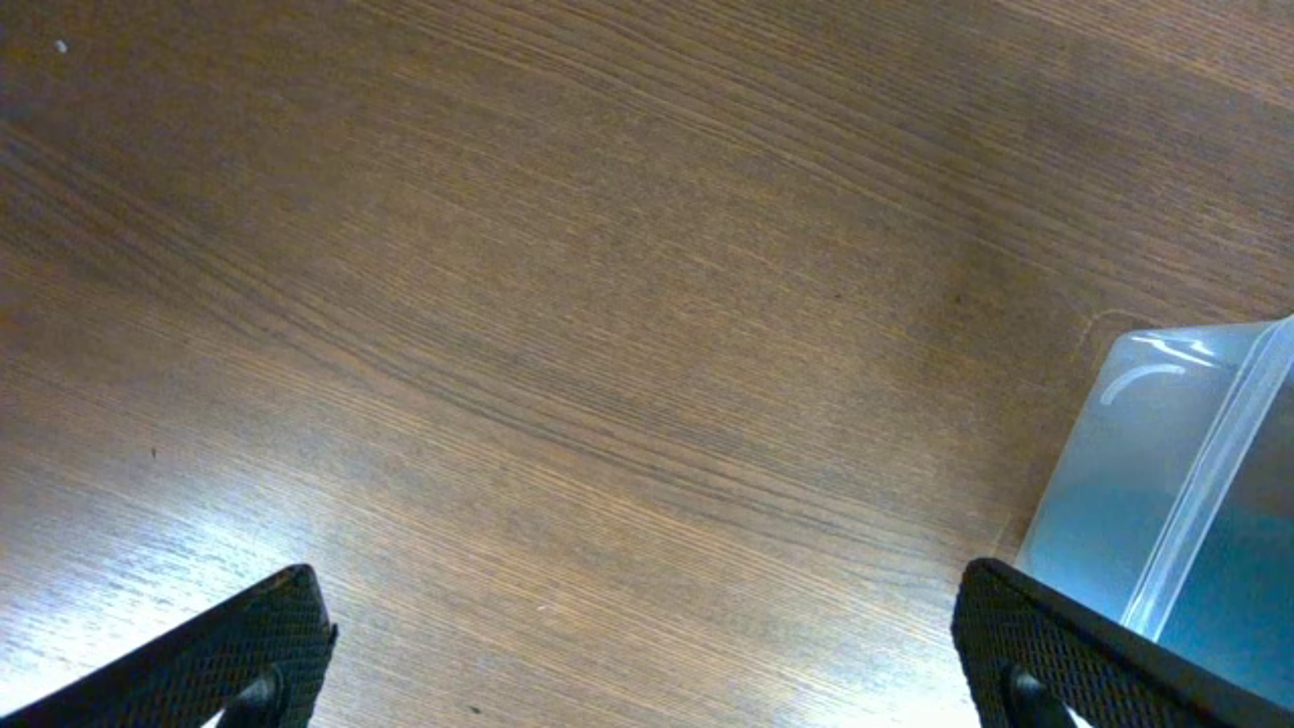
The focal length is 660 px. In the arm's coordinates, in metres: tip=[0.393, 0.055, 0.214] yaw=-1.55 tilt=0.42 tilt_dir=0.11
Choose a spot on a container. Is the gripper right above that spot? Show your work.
Container: pixel (1161, 532)
Where the gripper would land: (663, 417)
Error right in the image ≈ 0.164 m
Error up in the image ≈ -0.023 m
Image right, in the arm's axes = (cos(yaw), sin(yaw)) = (cos(-1.55), sin(-1.55)) = (0.021, -1.000)
Image up, in the arm's axes = (-sin(yaw), cos(yaw)) = (1.000, 0.021)
Move = error right * image right + error up * image up = 0.164 * (0.021, -1.000) + (-0.023) * (1.000, 0.021) = (-0.020, -0.164) m
New position = tip + move = (0.393, 0.055) + (-0.020, -0.164) = (0.373, -0.109) m
Distance to move = sqrt((-0.020)^2 + (-0.164)^2) = 0.165 m
Lined up (within 0.02 m)? 0.165 >= 0.02, so no
